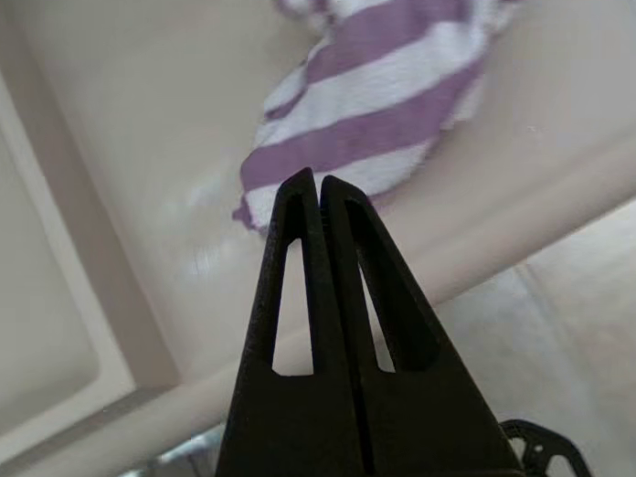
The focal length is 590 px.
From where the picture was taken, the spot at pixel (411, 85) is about 31.9 cm away.
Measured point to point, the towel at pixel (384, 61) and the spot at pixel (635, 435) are 100.9 cm apart.
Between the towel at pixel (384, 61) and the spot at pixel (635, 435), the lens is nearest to the towel at pixel (384, 61).
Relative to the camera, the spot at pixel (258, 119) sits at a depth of 39.5 cm.
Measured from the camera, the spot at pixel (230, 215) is 39.5 cm away.
